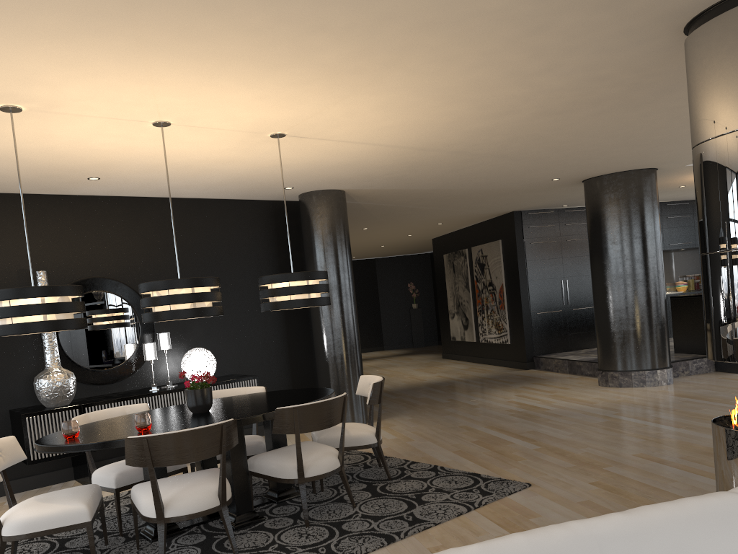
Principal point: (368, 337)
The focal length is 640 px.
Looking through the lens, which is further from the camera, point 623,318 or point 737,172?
point 623,318

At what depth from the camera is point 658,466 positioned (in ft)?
15.3

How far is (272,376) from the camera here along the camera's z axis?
749 centimetres

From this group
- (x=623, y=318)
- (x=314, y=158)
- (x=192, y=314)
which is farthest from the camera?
(x=623, y=318)

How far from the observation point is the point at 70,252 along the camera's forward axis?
6.15 metres

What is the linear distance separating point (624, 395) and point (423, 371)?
505cm

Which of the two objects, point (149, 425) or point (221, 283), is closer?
point (149, 425)

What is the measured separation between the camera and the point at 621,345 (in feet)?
26.8

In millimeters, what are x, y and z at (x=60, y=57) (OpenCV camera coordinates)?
(-1505, -1366, 3100)

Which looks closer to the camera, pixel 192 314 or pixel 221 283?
pixel 192 314

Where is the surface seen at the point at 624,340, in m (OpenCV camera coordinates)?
(3.28, 0.03, 8.16)

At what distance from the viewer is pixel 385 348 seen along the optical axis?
18851 millimetres

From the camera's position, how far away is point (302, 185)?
6864 millimetres

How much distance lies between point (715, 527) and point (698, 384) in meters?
7.13

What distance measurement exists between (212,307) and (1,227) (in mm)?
2915

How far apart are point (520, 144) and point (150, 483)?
4.37 meters

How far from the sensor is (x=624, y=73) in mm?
4199

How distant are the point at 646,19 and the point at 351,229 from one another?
798 centimetres

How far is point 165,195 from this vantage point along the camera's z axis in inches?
263

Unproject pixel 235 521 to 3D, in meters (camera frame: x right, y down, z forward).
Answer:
(-0.88, 1.21, 4.19)

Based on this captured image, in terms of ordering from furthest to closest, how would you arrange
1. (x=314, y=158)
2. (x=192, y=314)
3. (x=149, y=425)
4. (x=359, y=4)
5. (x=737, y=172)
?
(x=314, y=158) > (x=192, y=314) > (x=149, y=425) > (x=737, y=172) > (x=359, y=4)

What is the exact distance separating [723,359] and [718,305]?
293mm

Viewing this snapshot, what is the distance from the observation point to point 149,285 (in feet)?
13.4
